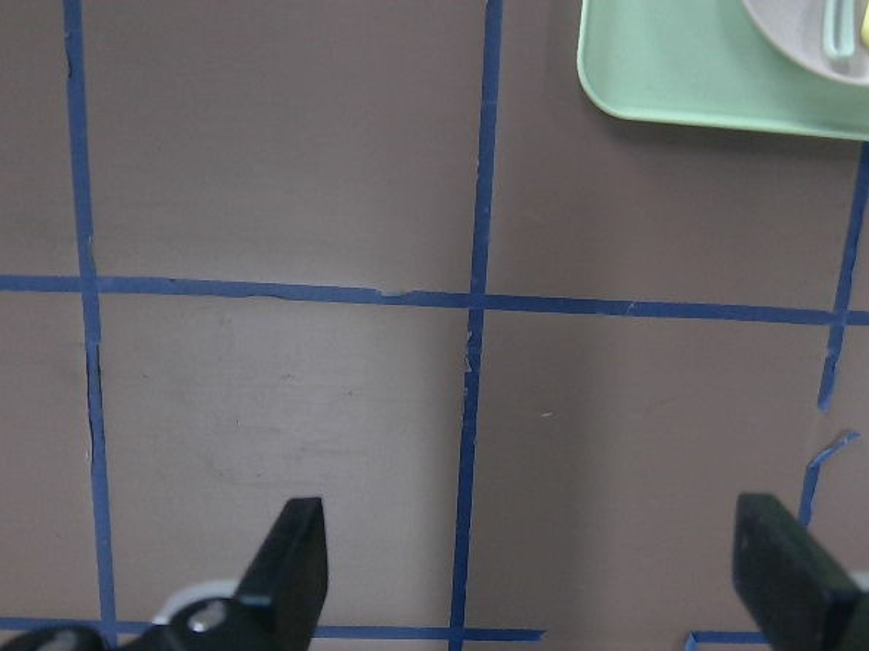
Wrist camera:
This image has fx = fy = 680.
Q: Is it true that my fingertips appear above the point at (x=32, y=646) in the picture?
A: Yes.
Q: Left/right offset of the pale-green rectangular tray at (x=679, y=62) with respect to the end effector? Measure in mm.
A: 102mm right.
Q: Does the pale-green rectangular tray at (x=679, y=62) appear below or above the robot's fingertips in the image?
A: Above.
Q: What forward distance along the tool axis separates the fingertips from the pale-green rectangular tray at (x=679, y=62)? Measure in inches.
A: 11.4in.
